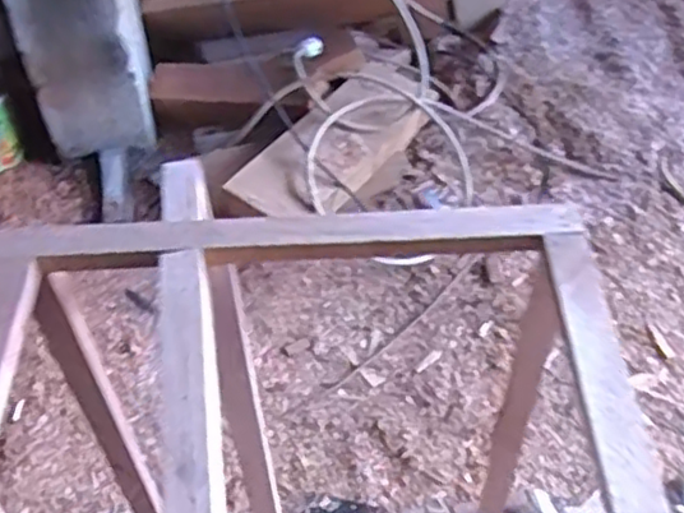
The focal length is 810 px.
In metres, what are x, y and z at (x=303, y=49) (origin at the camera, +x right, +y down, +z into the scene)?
(-0.076, -0.405, 1.574)

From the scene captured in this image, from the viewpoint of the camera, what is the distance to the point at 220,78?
5.354 feet

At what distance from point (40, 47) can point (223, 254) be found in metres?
1.06

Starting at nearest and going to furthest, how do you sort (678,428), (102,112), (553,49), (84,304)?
(678,428)
(84,304)
(102,112)
(553,49)

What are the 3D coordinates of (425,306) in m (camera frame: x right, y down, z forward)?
(0.138, 0.083, 1.356)

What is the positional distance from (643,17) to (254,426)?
1464mm

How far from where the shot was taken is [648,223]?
56.74 inches

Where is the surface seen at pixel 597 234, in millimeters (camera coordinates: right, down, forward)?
(447, -39, 1426)

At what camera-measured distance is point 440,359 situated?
1.28m

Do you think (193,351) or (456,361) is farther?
(456,361)

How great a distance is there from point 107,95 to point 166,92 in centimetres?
16.3

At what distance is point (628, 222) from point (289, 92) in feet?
2.13

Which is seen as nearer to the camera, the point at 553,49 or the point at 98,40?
the point at 98,40

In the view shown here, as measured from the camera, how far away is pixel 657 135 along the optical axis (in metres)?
1.54

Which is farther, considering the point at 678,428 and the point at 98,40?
the point at 98,40

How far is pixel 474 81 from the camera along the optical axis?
1.66 meters

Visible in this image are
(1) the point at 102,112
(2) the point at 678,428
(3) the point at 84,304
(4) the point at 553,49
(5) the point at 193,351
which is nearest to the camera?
(5) the point at 193,351

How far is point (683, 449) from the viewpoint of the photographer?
46.09 inches

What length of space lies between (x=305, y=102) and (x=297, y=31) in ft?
0.79

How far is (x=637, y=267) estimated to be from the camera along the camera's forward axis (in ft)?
4.54

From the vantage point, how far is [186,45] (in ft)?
5.33

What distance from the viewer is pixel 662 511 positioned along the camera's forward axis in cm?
37.1

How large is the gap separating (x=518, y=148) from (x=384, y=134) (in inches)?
11.19
